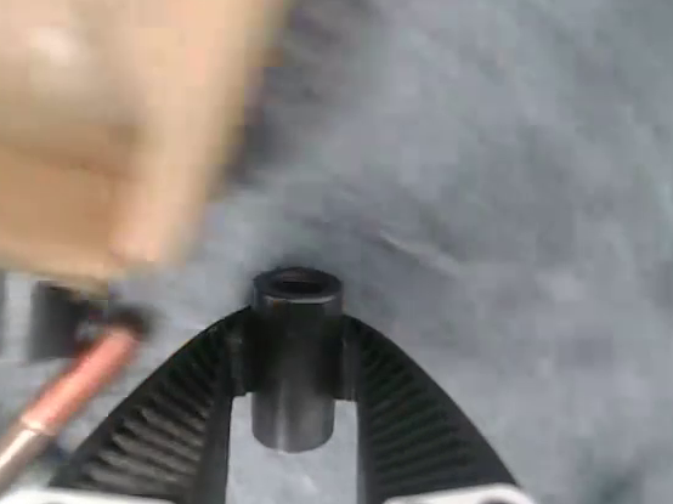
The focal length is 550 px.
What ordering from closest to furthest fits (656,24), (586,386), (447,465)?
(447,465) < (656,24) < (586,386)

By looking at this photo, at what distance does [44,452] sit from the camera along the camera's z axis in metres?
0.125

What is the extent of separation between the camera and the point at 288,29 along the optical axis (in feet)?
0.336

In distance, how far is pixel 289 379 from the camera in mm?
110

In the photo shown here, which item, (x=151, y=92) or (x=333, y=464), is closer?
(x=151, y=92)

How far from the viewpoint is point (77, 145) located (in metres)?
0.108

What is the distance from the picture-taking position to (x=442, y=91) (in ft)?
0.348

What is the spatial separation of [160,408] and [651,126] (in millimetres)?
107

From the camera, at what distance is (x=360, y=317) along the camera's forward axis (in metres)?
0.120

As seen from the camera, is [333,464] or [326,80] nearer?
[326,80]

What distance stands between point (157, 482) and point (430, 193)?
0.071 m

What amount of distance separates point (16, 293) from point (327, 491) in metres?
0.081

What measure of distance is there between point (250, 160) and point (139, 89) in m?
0.025

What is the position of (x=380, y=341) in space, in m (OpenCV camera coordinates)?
(0.009, 0.018, 0.111)

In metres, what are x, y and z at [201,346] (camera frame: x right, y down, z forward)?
(-0.027, 0.019, 0.108)

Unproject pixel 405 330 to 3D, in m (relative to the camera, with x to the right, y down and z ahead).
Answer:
(0.015, 0.017, 0.121)

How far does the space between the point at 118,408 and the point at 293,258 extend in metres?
0.044

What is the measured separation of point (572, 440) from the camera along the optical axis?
12.9cm

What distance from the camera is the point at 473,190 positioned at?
0.112 metres

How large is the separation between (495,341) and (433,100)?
0.178ft

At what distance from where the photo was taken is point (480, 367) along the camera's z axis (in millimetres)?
124

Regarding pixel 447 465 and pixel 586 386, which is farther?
pixel 586 386

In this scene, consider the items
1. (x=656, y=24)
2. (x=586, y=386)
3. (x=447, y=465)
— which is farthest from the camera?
(x=586, y=386)
